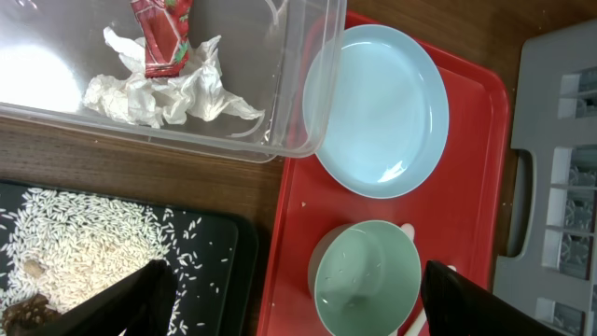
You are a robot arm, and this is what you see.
The red tray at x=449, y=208 sideways from the fingers: how far? Round it. Answer in a sentence.
Answer:
The side offset from the fingertips to the red tray works out to 19 centimeters to the right.
Does the end effector need a leftward or rightward shift to align with the red wrapper? Answer in a sentence.
Answer:
To grasp the red wrapper, the jaws have to slide left.
For a straight-on approach to the pale green bowl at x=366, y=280, what lateral and vertical repositioning does the gripper need first? Round it. Answer in a sentence.
Answer:
For the TCP to aim directly at the pale green bowl, the required in-plane correction is 7 centimeters to the right and 19 centimeters down.
my fingertips and the light blue plate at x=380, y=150: how far apart? Round it. Answer in a sentence.
Answer:
Right now, the light blue plate is 27 centimeters from the gripper tips.
To aim straight at the red wrapper, how far up or down in the gripper's frame should the gripper travel? Round it. Answer in a sentence.
Answer:
In the tool frame, the red wrapper's up/down displacement from the approach line is 8 centimeters up.
From the fingertips, how far forward (along the gripper axis) is the red wrapper? Round it. Answer in a sentence.
Answer:
Along the tool axis, the red wrapper sits beyond the tool tip by 18 centimeters.
